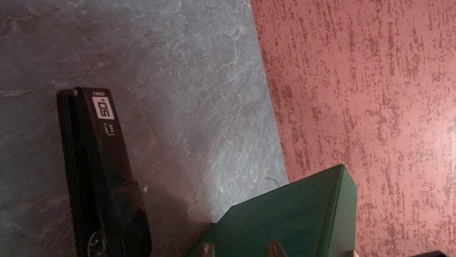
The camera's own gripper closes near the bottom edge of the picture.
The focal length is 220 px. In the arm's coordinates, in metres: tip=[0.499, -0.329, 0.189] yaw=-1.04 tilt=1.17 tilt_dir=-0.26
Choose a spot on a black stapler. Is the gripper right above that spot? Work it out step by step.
Black stapler: pixel (110, 225)
Where the gripper would land: (59, 220)
Gap right in the picture ≈ 0.015 m
Gap up in the picture ≈ -0.002 m
Picture right, in the arm's axes = (cos(yaw), sin(yaw)) = (cos(-1.04), sin(-1.04)) = (0.506, -0.862)
Picture up, in the arm's axes = (-sin(yaw), cos(yaw)) = (0.862, 0.506)
Move = gap right × picture right + gap up × picture up = 0.015 × (0.506, -0.862) + (-0.002) × (0.862, 0.506) = (0.006, -0.014) m
New position = tip + move = (0.499, -0.329) + (0.006, -0.014) = (0.505, -0.343) m
Length of the move = √(0.006² + (-0.014)²) = 0.015 m
Lined up (within 0.02 m)? 0.015 < 0.02, so yes
